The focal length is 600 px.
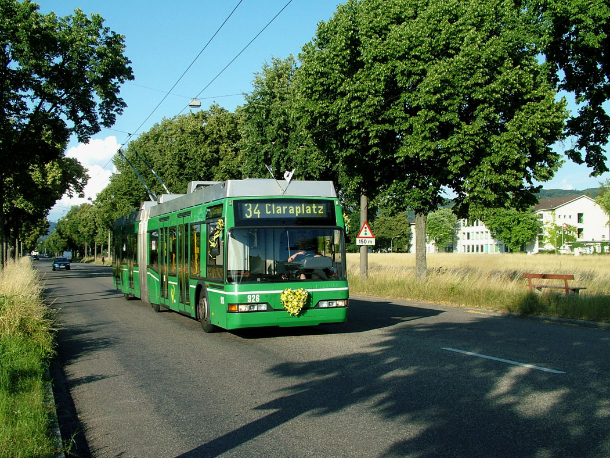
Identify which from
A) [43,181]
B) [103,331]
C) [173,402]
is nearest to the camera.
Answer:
[173,402]

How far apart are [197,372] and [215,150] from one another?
3797 centimetres

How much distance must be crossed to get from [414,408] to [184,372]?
3514 mm

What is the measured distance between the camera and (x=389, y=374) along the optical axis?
769cm

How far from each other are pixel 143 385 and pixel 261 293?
3.29 meters

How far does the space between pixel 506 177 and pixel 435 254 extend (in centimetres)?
5687

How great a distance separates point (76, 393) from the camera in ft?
24.2

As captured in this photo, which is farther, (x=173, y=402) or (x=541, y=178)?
(x=541, y=178)

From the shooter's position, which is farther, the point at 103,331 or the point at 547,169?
the point at 547,169

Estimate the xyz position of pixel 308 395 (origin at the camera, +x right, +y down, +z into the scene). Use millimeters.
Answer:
(38, 1853, 6684)

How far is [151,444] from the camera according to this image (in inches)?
205

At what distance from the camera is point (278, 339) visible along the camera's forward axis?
11199 mm

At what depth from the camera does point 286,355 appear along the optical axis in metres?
9.33

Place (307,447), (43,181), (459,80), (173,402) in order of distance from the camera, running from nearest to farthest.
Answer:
(307,447) < (173,402) < (459,80) < (43,181)

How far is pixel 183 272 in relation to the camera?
13390 mm

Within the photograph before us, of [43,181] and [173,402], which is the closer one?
[173,402]

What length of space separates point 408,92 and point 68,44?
44.3 feet

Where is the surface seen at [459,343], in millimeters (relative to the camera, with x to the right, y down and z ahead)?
(2605, 1927, 10110)

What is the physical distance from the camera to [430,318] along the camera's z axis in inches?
556

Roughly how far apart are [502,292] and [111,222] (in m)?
61.6

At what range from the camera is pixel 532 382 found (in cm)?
711

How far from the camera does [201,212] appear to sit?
12.3m

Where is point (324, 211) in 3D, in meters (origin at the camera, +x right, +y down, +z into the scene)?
(0.37, -0.32, 11.30)
